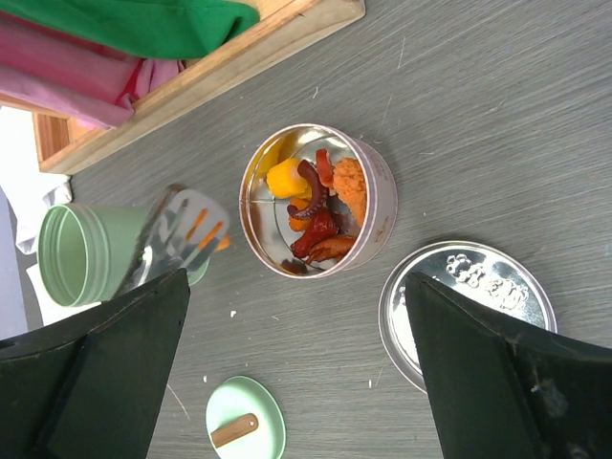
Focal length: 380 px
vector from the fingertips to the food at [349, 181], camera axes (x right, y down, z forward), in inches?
(1.7, -2.5, 6.8)

